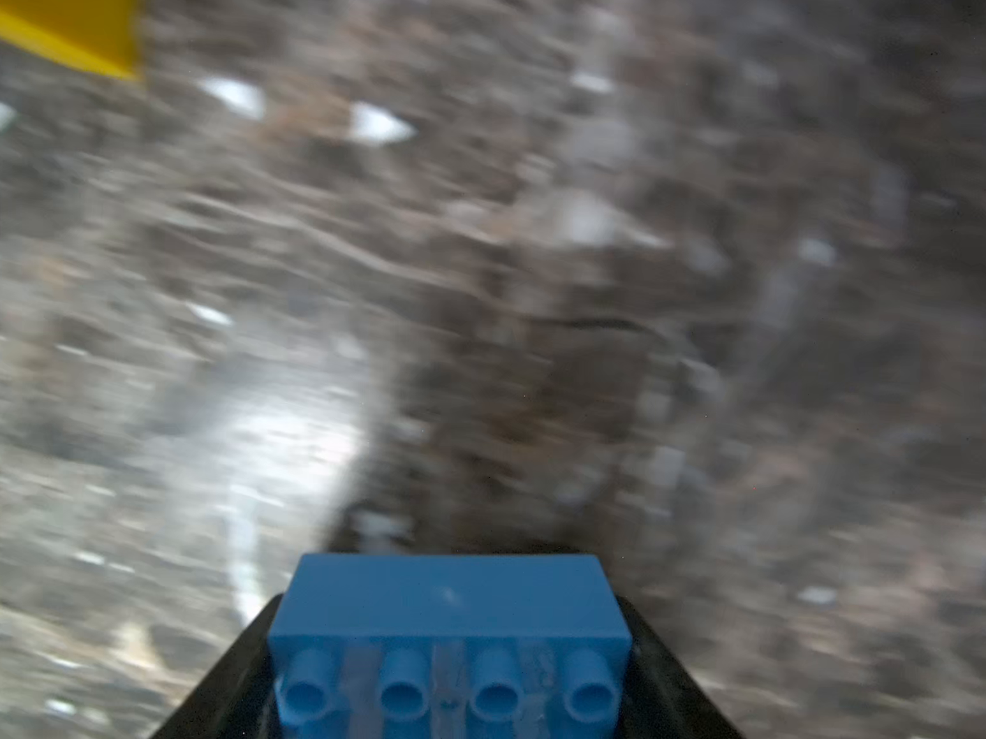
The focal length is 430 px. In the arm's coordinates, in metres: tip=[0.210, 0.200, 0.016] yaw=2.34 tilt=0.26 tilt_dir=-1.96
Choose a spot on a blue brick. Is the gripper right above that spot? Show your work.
Blue brick: at (445, 593)
Going straight down, the gripper lands at: (447, 612)
Offset right in the image ~ 0.000 m
Offset up in the image ~ 0.013 m
Image right, in the arm's axes = (cos(yaw), sin(yaw)) = (cos(2.34), sin(2.34)) = (-0.696, 0.718)
Image up, in the arm's axes = (-sin(yaw), cos(yaw)) = (-0.718, -0.696)
Move = offset right * image right + offset up * image up = 0.000 * (-0.696, 0.718) + 0.013 * (-0.718, -0.696) = (-0.009, -0.009) m
Goal = tip + move = (0.210, 0.200) + (-0.009, -0.009) = (0.201, 0.191) m
Length of the move = sqrt((-0.009)**2 + (-0.009)**2) = 0.013 m
Lined up (within 0.02 m)? 0.013 < 0.02, so yes
